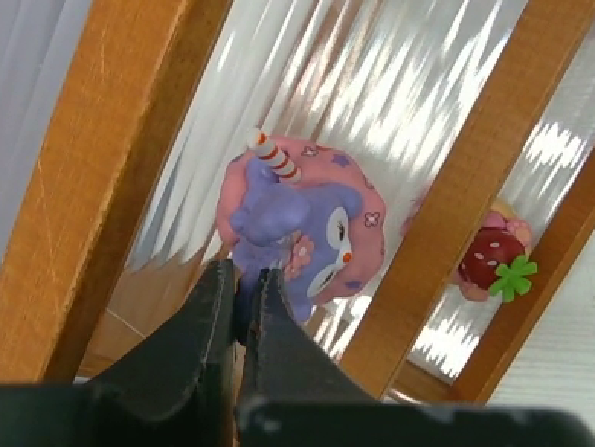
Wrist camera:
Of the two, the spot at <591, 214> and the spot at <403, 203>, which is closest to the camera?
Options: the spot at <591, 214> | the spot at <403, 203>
the spot at <591, 214>
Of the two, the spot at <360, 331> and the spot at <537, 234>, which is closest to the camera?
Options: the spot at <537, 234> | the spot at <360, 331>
the spot at <360, 331>
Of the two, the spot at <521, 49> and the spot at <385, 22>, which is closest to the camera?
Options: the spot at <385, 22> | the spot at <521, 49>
the spot at <521, 49>
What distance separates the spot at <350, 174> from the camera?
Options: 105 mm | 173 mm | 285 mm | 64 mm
173 mm
